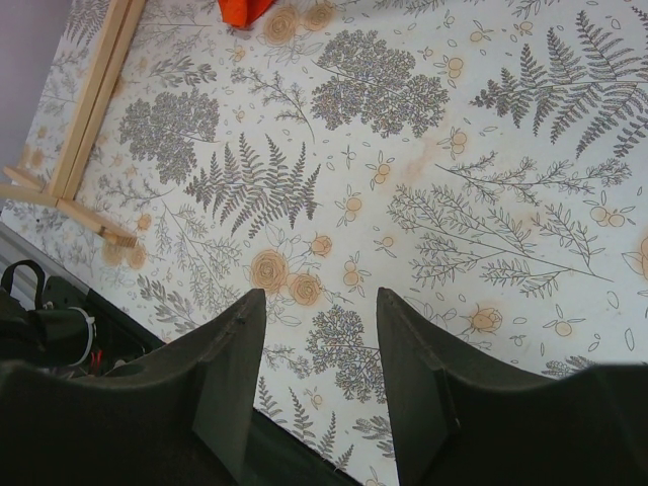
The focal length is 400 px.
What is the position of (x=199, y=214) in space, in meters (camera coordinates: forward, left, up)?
(0.402, 0.126, 0.034)

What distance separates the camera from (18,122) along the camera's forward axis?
23.34 inches

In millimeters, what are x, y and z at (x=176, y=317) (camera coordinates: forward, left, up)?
(400, 149, -71)

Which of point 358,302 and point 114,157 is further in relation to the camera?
point 114,157

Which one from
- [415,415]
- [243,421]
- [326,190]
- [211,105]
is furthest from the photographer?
[211,105]

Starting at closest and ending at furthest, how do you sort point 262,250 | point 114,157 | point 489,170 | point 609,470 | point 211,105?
point 609,470 → point 489,170 → point 262,250 → point 211,105 → point 114,157

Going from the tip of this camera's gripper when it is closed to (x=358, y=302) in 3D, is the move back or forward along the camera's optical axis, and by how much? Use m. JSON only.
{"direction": "forward", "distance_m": 0.168}

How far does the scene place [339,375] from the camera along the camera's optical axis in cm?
31.7

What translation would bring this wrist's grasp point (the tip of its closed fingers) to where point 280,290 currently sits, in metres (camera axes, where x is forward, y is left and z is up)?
(0.200, 0.037, -0.018)

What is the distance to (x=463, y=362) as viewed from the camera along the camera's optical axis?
0.261ft

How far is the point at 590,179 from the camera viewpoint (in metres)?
0.256

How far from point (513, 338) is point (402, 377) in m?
0.198

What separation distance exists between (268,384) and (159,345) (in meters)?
0.136

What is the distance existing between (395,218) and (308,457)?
8.08 inches

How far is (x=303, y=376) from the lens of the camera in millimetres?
332

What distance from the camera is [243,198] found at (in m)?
0.379

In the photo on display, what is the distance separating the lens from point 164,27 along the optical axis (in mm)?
458

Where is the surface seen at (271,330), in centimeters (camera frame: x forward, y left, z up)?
(34.9, 4.6, -7.3)

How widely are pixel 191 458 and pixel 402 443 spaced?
0.055m

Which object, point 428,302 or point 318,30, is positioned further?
point 318,30

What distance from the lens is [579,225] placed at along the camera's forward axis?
0.256 m

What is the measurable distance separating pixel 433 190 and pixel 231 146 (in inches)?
8.10

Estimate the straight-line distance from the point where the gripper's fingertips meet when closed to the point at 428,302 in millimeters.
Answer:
165

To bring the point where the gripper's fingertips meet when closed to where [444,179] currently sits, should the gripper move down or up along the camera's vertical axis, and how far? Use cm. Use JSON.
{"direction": "up", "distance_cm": 7.0}

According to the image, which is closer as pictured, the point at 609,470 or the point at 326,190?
the point at 609,470

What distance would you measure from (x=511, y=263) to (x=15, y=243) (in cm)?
62.7

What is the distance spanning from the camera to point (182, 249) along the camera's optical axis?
16.02 inches
